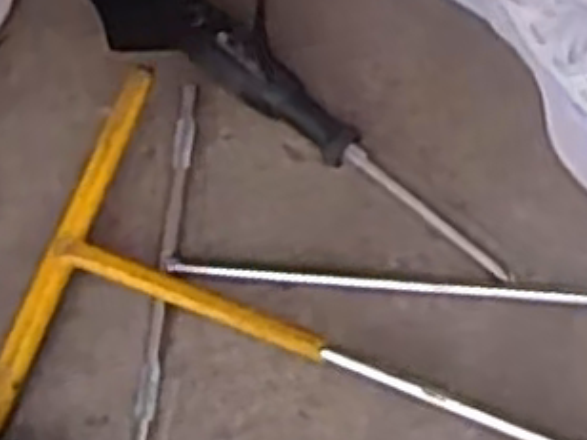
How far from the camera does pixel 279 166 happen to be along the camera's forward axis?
58.2 cm

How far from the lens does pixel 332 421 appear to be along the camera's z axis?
0.54 m

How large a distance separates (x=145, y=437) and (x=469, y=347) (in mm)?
149

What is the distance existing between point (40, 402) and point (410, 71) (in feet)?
0.77

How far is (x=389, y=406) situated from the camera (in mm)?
535

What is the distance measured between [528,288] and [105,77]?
0.760 feet

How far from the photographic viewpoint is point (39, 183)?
58.0 centimetres

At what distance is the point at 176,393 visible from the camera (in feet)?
1.76

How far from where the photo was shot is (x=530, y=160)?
1.897ft

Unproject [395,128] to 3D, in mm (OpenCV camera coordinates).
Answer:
(49, -44, 578)

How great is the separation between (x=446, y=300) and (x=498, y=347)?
0.106 feet

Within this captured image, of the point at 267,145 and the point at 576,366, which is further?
the point at 267,145

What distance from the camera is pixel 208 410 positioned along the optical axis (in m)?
0.54

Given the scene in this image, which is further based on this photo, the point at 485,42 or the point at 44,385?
the point at 485,42

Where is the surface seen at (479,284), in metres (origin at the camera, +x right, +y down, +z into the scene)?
(0.086, 0.030, 0.552)

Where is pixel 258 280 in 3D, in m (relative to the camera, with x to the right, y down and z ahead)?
(-0.016, 0.028, 0.555)

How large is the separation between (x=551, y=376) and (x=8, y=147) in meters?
0.28

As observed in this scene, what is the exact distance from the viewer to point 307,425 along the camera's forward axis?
536 mm

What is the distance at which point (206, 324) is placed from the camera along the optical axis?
54.9cm

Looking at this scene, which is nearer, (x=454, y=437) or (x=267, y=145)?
(x=454, y=437)

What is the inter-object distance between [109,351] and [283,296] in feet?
0.27
